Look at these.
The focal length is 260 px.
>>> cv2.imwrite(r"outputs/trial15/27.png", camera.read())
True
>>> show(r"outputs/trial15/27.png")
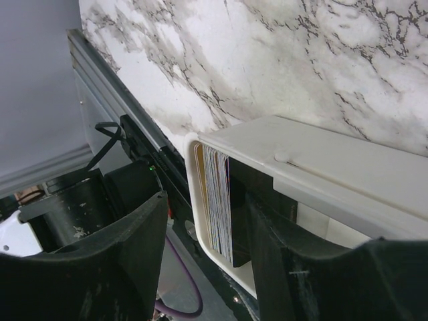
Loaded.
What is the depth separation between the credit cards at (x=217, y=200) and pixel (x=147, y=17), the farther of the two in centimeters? 8.3
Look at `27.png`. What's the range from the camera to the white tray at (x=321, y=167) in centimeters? 10.7
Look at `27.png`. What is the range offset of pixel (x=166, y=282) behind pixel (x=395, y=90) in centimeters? 42.5
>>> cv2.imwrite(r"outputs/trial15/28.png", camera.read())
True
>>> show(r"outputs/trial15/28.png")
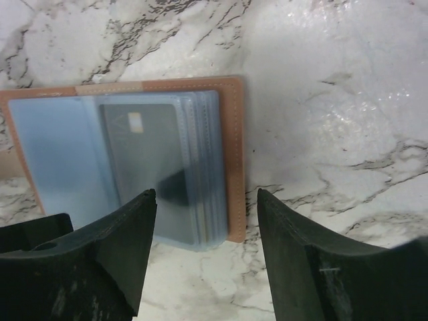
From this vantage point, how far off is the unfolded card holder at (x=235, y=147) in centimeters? 14.9
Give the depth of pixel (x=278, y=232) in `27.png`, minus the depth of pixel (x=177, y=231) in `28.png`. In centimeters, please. -7.6
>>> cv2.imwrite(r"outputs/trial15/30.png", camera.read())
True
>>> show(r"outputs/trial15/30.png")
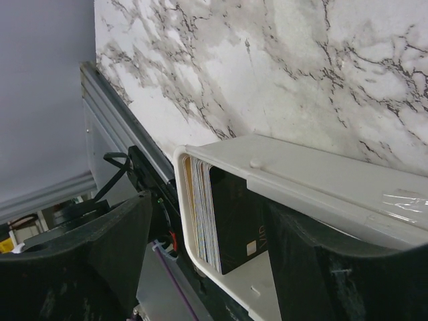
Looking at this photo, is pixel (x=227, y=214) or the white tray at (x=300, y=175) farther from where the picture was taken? pixel (x=227, y=214)
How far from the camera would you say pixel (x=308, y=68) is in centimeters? 14.8
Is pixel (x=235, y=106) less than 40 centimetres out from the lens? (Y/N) Y
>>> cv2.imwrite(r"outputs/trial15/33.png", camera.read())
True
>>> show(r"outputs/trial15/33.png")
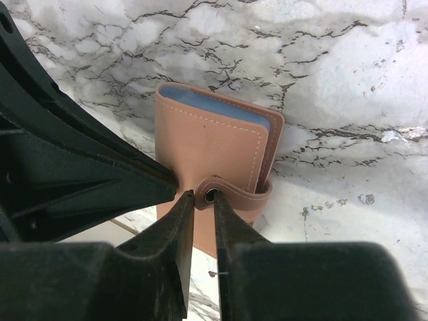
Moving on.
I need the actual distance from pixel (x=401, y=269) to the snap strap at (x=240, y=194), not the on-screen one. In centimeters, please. 10.5
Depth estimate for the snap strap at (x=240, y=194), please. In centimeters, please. 14.2
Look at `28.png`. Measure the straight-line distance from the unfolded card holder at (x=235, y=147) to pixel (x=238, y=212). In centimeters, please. 4.2
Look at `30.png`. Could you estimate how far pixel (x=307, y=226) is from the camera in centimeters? 9.1
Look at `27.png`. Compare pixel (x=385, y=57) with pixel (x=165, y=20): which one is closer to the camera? pixel (x=385, y=57)
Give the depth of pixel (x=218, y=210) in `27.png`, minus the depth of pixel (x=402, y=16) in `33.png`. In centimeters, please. 6.3
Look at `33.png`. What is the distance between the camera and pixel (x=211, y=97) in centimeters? 14.7
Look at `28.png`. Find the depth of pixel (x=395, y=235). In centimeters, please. 15.7
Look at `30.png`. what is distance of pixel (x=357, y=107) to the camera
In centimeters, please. 13.4
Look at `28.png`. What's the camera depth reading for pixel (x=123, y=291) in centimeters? 9.8
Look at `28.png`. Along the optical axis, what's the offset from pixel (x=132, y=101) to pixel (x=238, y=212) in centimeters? 2.2
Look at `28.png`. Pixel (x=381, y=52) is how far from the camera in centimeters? 12.3
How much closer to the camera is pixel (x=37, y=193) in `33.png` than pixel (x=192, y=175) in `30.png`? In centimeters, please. 5.0
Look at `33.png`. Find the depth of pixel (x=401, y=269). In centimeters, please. 15.0
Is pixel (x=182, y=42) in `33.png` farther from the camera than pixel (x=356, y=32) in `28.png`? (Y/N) Y
